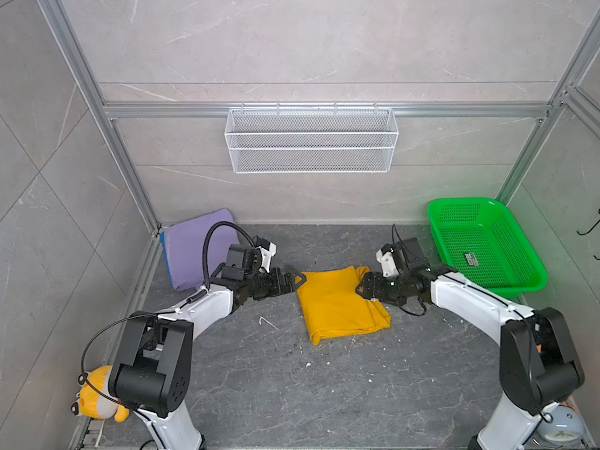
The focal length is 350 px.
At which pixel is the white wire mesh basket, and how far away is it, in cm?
(255, 144), 90.0 cm
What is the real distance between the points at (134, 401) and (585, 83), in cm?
117.3
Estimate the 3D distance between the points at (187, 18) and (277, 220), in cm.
63.8
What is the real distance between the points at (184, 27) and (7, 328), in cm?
72.6
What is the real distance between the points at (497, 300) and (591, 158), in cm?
56.1
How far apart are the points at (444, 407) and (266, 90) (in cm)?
90.6
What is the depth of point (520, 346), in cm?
47.7
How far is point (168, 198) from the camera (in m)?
1.166
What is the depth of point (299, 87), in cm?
90.2
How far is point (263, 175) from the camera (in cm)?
111.2
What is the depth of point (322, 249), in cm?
116.8
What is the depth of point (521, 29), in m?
0.806
